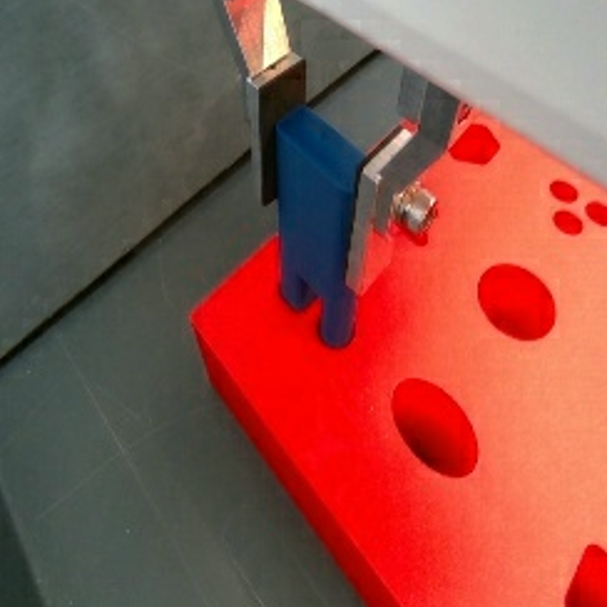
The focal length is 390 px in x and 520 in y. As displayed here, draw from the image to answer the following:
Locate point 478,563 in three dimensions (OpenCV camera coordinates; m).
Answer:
(0.061, 0.067, 0.135)

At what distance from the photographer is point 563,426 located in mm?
157

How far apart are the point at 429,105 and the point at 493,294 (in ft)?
0.437

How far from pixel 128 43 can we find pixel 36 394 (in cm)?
18.6

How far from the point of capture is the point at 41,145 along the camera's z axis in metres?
0.242

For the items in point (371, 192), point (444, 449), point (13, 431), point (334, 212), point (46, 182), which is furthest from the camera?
point (46, 182)

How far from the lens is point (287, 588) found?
0.176 meters

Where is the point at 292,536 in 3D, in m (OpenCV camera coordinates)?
(-0.005, 0.083, 0.186)

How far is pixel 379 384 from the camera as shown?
0.551ft

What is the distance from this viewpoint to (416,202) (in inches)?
4.30

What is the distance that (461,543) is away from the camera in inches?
5.44

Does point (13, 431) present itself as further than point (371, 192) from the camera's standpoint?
Yes

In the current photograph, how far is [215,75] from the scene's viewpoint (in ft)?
0.990

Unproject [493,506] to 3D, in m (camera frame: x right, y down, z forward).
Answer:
(0.070, 0.056, 0.144)

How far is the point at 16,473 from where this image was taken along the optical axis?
0.203 metres

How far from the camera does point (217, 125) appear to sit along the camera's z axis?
0.304m

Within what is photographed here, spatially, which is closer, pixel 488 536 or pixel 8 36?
pixel 488 536

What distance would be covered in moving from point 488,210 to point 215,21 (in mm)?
230

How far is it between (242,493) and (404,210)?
0.454ft

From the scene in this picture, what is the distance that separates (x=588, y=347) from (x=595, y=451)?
3.8 cm

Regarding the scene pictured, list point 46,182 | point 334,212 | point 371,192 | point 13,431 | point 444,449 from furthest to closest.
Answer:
point 46,182
point 13,431
point 444,449
point 334,212
point 371,192

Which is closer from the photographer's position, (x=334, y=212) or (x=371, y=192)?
(x=371, y=192)

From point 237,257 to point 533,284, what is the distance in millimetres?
179
